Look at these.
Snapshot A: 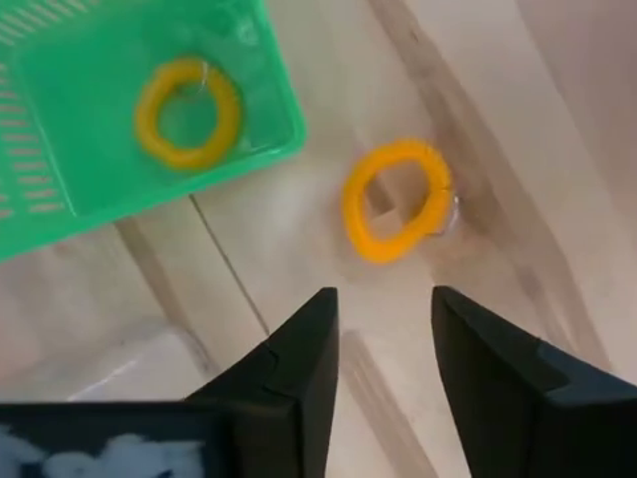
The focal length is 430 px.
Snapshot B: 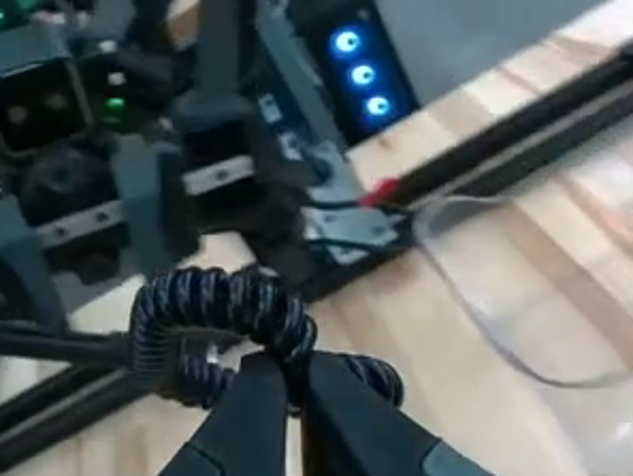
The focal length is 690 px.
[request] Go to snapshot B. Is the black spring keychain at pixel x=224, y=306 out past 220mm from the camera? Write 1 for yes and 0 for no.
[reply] 0
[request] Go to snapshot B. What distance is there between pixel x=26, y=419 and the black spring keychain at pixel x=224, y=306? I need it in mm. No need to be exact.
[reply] 608mm
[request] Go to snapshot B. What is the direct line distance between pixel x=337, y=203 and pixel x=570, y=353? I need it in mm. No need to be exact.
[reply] 242mm
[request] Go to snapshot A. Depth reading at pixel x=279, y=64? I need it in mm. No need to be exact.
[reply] 150mm
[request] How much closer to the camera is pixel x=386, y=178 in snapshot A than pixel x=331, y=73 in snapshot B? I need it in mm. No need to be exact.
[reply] 1957mm
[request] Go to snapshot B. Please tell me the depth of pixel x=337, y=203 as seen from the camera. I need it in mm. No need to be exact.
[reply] 619mm
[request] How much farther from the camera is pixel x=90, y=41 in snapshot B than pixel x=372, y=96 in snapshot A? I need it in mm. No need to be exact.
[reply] 103mm
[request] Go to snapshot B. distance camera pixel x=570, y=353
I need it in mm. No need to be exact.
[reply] 450mm
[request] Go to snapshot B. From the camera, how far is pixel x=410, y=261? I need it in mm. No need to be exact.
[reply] 579mm
